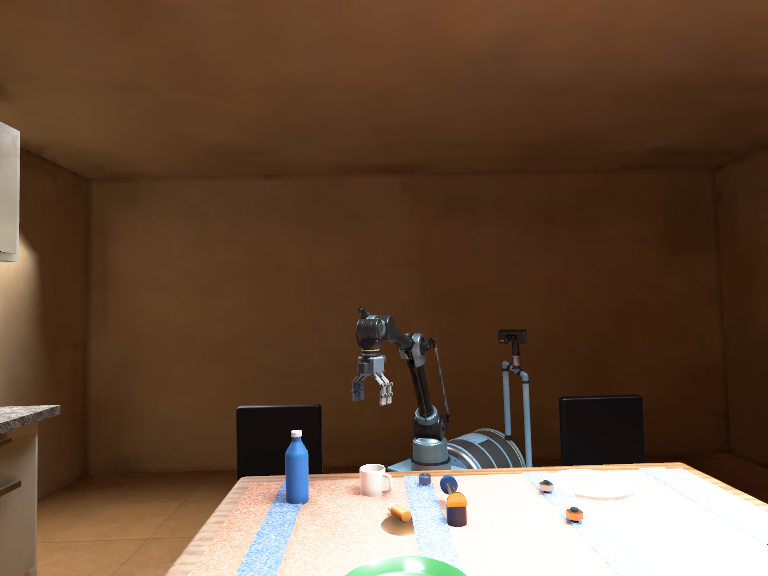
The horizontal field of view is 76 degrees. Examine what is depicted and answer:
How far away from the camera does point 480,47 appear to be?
241.2cm

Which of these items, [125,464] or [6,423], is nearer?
[6,423]

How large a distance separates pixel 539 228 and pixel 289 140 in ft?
7.958

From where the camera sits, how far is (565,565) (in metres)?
1.195

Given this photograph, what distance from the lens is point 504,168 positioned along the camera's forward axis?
451.1 centimetres

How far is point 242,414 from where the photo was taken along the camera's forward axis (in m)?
2.527

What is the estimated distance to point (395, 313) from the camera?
4532 mm

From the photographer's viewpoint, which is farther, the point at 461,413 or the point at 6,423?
the point at 461,413

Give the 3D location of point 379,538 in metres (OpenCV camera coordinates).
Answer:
(-0.012, 0.695, 1.360)

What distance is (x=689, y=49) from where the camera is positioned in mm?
2478

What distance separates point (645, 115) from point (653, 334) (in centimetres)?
217.1

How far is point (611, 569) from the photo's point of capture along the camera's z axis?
3.845 ft

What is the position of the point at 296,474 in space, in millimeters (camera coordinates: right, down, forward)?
(-287, 613, 1612)

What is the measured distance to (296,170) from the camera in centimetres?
441.7

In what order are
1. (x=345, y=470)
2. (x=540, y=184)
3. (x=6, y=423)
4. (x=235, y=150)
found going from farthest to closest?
(x=540, y=184), (x=345, y=470), (x=235, y=150), (x=6, y=423)

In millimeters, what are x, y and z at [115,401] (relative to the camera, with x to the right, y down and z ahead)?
(-2423, 1024, 4428)

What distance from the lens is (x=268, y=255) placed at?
14.851 ft

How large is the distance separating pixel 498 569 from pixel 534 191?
12.974ft

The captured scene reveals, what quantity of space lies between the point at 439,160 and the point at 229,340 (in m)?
2.474

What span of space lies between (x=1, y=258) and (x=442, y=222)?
10.765 feet

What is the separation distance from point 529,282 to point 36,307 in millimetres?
4115

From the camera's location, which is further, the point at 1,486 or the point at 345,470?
the point at 345,470

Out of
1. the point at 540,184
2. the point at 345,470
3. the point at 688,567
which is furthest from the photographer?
the point at 540,184
